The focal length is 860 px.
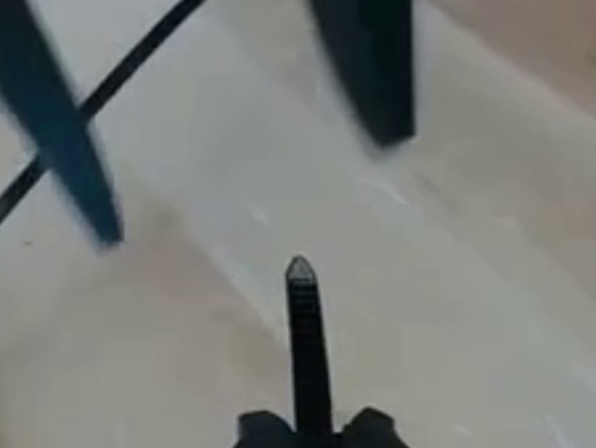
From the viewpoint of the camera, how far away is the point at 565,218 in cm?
18.4

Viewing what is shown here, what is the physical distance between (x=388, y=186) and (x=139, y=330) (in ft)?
0.211

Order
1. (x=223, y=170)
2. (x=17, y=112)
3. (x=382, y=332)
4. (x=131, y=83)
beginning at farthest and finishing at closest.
1. (x=131, y=83)
2. (x=223, y=170)
3. (x=382, y=332)
4. (x=17, y=112)

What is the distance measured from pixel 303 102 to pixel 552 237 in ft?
0.234

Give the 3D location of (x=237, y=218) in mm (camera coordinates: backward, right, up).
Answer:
(-200, -15, 1)

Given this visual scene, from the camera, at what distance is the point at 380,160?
203mm

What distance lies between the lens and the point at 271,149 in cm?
21.1

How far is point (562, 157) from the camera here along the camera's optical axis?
194mm

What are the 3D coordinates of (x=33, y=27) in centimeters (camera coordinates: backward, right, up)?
(-10.7, -3.3, 2.4)

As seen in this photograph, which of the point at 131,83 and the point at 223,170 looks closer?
the point at 223,170

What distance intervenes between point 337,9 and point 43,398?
0.106 m

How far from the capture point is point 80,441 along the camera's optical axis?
17.1 centimetres

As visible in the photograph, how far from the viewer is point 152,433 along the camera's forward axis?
0.170 metres

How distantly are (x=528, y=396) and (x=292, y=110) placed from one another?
0.094 metres

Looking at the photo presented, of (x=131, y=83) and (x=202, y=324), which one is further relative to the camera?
(x=131, y=83)

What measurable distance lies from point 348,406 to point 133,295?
5.7cm

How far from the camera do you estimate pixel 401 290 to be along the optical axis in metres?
0.180

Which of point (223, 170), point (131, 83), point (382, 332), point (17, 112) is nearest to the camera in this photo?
point (17, 112)

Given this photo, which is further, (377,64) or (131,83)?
(131,83)

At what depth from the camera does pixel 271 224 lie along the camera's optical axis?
19.7 cm

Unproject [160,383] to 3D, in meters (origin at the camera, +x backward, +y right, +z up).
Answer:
(-0.176, -0.029, -0.033)

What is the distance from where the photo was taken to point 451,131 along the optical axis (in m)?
0.205

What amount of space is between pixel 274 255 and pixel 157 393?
0.040 meters
